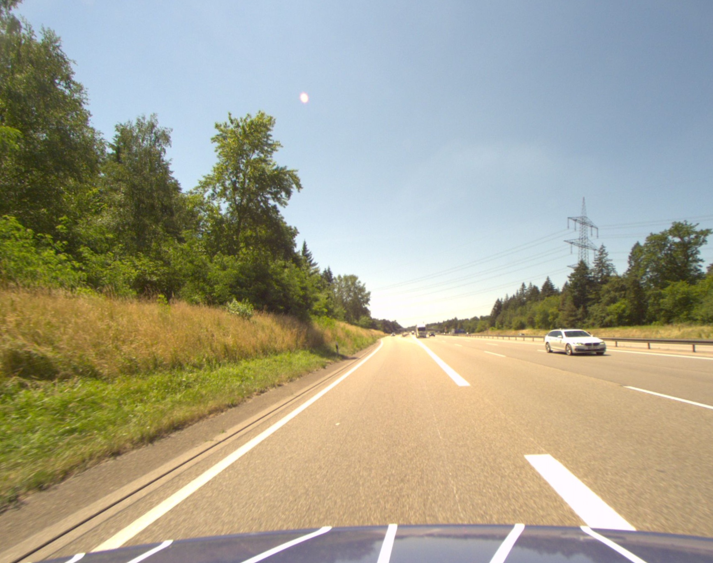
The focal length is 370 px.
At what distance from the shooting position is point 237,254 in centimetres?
2725

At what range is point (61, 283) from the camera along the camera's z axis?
43.2 feet

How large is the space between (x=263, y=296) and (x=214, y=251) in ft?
14.2

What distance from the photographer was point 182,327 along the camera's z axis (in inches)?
488

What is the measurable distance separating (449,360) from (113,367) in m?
15.8

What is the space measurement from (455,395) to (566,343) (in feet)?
54.7

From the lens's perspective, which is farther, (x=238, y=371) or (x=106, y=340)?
(x=238, y=371)

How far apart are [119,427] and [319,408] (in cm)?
363

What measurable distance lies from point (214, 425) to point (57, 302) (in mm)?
5125

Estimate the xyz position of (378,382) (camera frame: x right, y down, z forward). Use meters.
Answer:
(0.76, 3.36, 12.10)

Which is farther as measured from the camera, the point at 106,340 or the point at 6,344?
the point at 106,340

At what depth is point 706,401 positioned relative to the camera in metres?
7.02

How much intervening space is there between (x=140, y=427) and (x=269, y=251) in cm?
2484

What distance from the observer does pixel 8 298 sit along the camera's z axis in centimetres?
841

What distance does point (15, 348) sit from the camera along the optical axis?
264 inches

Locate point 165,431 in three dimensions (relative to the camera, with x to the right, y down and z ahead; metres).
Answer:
(-2.94, 2.34, 5.86)

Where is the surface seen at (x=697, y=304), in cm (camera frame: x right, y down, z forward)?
(7258, 453, 7284)

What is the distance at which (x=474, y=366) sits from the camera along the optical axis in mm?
16287

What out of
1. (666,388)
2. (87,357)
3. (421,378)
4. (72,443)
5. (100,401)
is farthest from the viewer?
(421,378)

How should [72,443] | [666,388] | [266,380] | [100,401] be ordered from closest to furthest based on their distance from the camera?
[72,443], [100,401], [666,388], [266,380]

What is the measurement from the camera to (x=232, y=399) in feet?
28.3

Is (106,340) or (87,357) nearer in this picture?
(87,357)

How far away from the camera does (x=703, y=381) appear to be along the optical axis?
9.59 meters
